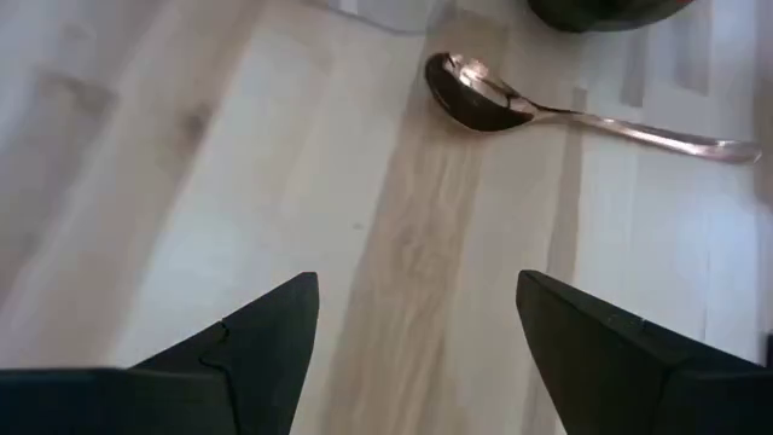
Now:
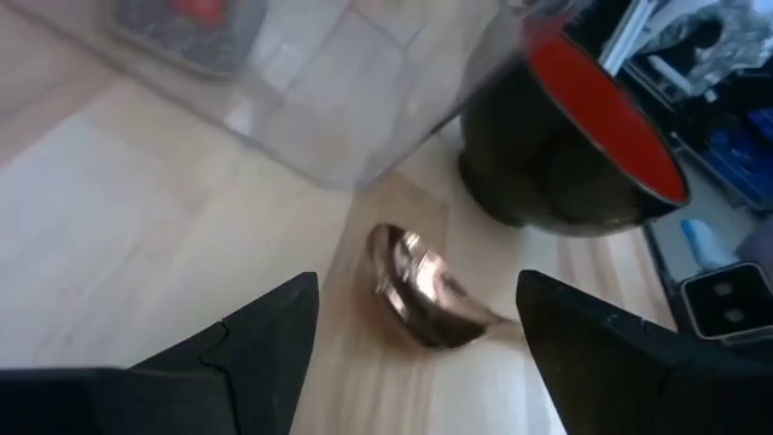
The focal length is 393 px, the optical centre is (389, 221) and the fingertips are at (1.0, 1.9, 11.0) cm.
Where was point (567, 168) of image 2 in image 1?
out of view
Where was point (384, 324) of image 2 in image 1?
[447, 120]
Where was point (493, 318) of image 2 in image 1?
[539, 110]
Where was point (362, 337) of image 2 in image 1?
[433, 128]
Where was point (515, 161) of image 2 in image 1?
out of view
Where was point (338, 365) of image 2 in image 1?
[418, 146]
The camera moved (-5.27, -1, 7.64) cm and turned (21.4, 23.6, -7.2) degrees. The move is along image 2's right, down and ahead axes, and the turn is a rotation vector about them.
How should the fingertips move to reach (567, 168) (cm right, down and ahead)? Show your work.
In image 1: out of view, so can't triangulate
Depth by eye: about 14.5 cm
Right of the camera = (x - centre x) * depth / focal length = (567 - 389) * 14.5 / 393 = 6.6 cm
Down from the camera = (y - centre y) * depth / focal length = (168 - 221) * 14.5 / 393 = -2.0 cm
Offset = (right, down, depth) - fingertips = (6.6, -2.0, 14.5) - (1.0, 1.9, 11.0) = (5.6, -3.9, 3.5) cm
Is that point where the fingertips would close? no
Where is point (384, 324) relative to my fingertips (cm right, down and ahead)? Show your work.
In image 1: (447, 120)
Lens distortion: small
Without the rotation = (447, 120) rotated by (-21.4, -23.6, 7.2) degrees = (284, 268)
Shift in x = 284 - 384 = -100 px
Pixels from centre = 284 - 389 = -105 px
Depth = (focal length * move right - pixels from centre * move ahead) / shift = (393 * (-5.27) - (-105) * 7.64) / (-100) = (-2071.11 - (-802.2)) / (-100) = -1268.91 / (-100) = 12.7 cm
Right of the camera = (x - centre x) * depth / focal length = (384 - 389) * 12.7 / 393 = -0.2 cm
Down from the camera = (y - centre y) * depth / focal length = (324 - 221) * 12.7 / 393 = 3.3 cm
Offset = (right, down, depth) - fingertips = (-0.2, 3.3, 12.7) - (1.0, 1.9, 11.0) = (-1.2, 1.4, 1.7) cm
Is that point where the fingertips would close? no
